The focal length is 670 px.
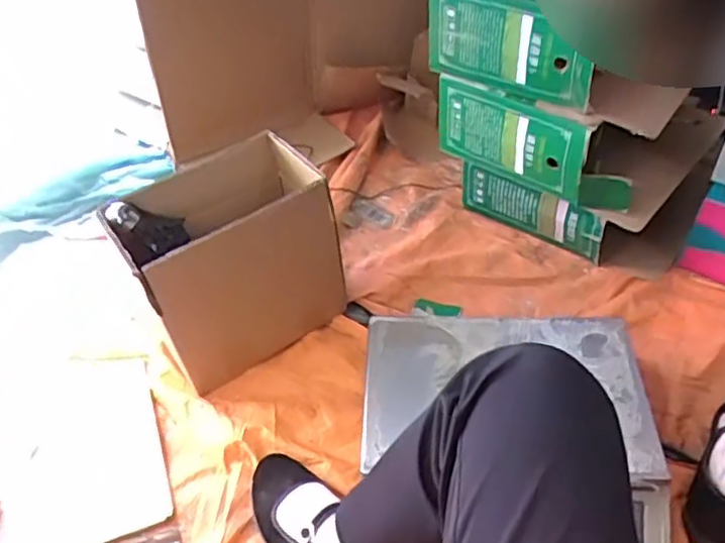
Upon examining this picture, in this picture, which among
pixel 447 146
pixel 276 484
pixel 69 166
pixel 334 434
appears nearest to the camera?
pixel 276 484

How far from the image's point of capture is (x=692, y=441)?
864 mm

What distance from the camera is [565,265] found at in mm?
1096

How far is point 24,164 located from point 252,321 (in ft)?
2.51

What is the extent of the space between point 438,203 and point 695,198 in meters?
0.42

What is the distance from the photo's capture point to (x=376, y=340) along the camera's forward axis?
2.861 feet

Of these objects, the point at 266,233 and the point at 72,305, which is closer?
the point at 266,233

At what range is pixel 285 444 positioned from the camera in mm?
864

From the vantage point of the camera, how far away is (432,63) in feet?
3.51

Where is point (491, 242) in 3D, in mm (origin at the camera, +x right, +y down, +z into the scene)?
(220, -49, 1145)

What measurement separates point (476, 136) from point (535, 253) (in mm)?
220

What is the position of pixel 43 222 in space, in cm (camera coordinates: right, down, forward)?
(-58.2, -8.9, 122.2)

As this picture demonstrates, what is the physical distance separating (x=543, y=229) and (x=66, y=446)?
2.637 feet

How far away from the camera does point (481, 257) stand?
1.08 metres

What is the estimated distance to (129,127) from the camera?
4.572 feet

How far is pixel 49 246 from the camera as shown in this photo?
3.890 ft

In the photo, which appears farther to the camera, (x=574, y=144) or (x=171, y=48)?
(x=171, y=48)

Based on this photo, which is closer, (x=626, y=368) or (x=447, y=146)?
(x=626, y=368)

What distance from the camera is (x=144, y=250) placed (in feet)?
2.85

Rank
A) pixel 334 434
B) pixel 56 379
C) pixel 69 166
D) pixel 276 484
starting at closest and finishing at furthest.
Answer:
pixel 276 484, pixel 334 434, pixel 56 379, pixel 69 166

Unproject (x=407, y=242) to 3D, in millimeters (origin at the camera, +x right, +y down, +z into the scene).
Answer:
(77, -49, 1140)

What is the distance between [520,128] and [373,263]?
30.9cm

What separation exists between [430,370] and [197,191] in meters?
0.42
